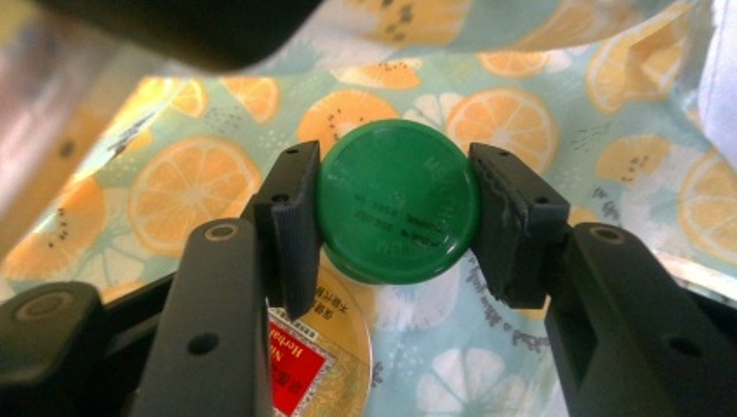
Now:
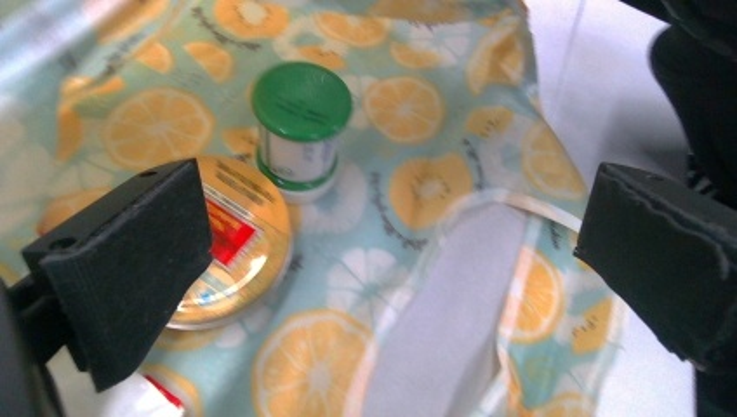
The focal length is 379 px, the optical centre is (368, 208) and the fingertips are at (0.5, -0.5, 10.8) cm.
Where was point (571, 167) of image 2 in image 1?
out of view
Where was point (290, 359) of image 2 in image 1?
out of view
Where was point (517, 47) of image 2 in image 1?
[677, 44]
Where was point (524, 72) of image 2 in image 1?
[678, 74]
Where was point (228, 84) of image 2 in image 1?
[274, 121]
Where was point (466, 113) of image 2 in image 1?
[594, 143]
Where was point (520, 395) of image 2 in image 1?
out of view
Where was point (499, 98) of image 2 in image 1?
[647, 121]
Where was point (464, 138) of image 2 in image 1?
[597, 186]
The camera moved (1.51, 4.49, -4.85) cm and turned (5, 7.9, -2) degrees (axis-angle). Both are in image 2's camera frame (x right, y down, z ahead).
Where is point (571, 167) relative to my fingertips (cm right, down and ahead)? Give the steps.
Same point in image 1: out of view, so can't triangulate
Depth ≈ 21.4 cm
Right of the camera = (x - centre x) · depth / focal length = (571 - 368) · 21.4 / 379 = 11.5 cm
Down from the camera = (y - centre y) · depth / focal length = (167 - 208) · 21.4 / 379 = -2.3 cm
From the fingertips = (right, down, depth) - fingertips = (11.5, -2.3, 21.4) - (0.5, -0.5, 10.8) = (11.0, -1.8, 10.6) cm
Would closing now pinch that exact spot? no
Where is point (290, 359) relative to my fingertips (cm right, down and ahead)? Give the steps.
Same point in image 1: out of view, so can't triangulate
Depth ≈ 15.5 cm
Right of the camera = (x - centre x) · depth / focal length = (290 - 368) · 15.5 / 379 = -3.2 cm
Down from the camera = (y - centre y) · depth / focal length = (359 - 208) · 15.5 / 379 = 6.2 cm
From the fingertips = (right, down, depth) - fingertips = (-3.2, 6.2, 15.5) - (0.5, -0.5, 10.8) = (-3.7, 6.7, 4.7) cm
Would closing now pinch that exact spot? no
